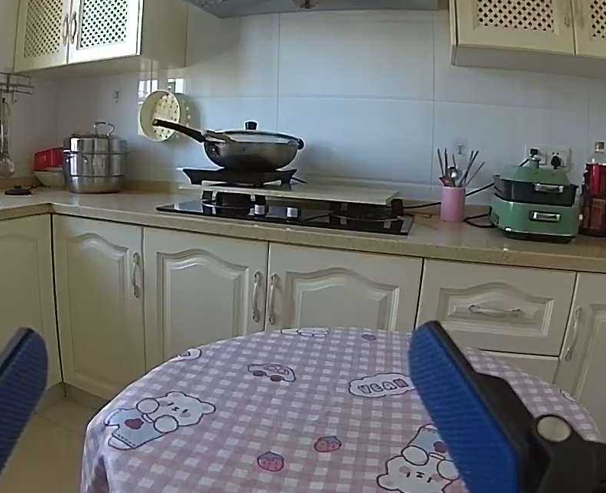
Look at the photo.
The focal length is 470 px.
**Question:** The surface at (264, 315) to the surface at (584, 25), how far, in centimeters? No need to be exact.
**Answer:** Just about 128 cm.

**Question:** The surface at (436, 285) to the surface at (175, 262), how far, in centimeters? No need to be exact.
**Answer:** Just about 74 cm.

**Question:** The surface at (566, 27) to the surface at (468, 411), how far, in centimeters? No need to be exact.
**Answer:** Just about 144 cm.

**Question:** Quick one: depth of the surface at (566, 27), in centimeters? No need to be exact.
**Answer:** Maybe 113 cm.

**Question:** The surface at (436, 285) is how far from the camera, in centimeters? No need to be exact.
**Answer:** Approximately 114 cm.

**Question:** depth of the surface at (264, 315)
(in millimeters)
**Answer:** I'd estimate 1290 mm.

